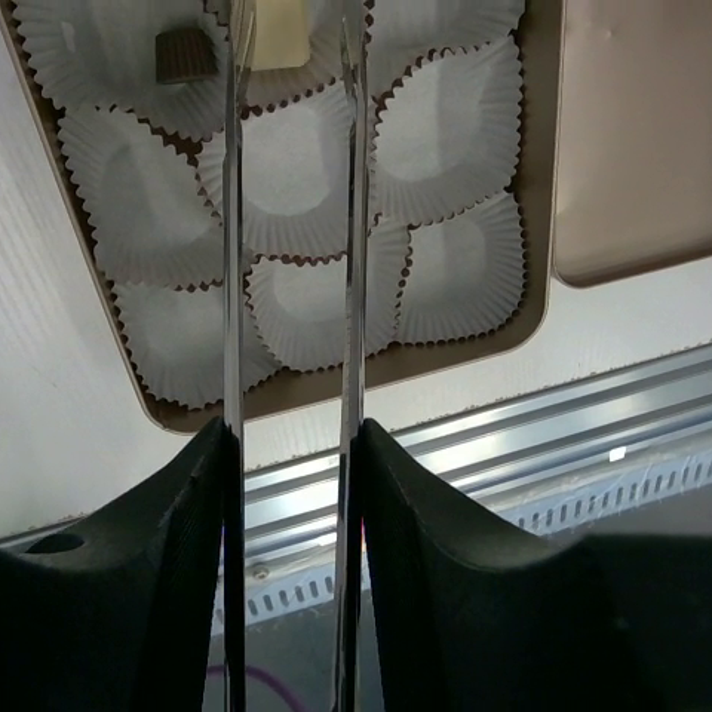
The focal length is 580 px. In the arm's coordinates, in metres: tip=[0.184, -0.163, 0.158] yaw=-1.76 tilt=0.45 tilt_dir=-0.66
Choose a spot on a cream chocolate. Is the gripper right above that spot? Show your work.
Cream chocolate: pixel (282, 36)
Spot straight below the gripper: (235, 275)
Gap right in the picture ~ 0.022 m
Gap up in the picture ~ 0.093 m
Picture right, in the arm's axes = (cos(yaw), sin(yaw)) = (cos(-1.76), sin(-1.76)) = (-0.188, -0.982)
Picture up, in the arm's axes = (-sin(yaw), cos(yaw)) = (0.982, -0.188)
Move = gap right * picture right + gap up * picture up = 0.022 * (-0.188, -0.982) + 0.093 * (0.982, -0.188) = (0.087, -0.039) m
Goal = tip + move = (0.184, -0.163) + (0.087, -0.039) = (0.271, -0.202) m
Distance to move = sqrt(0.087**2 + (-0.039)**2) = 0.095 m
Lined up (within 0.02 m)? 0.095 >= 0.02, so no
